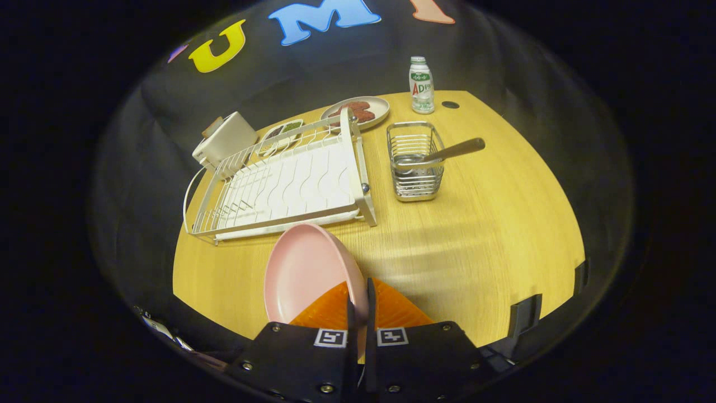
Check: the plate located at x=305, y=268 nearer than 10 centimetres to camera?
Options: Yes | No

No

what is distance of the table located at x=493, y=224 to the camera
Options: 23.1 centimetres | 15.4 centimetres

23.1 centimetres

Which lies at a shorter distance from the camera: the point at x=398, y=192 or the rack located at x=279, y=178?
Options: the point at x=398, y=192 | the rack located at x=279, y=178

the point at x=398, y=192

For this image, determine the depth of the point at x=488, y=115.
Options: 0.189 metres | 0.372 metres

0.372 metres

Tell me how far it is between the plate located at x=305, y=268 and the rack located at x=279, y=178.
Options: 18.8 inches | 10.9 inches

10.9 inches

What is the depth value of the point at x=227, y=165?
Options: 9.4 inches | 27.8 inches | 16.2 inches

16.2 inches

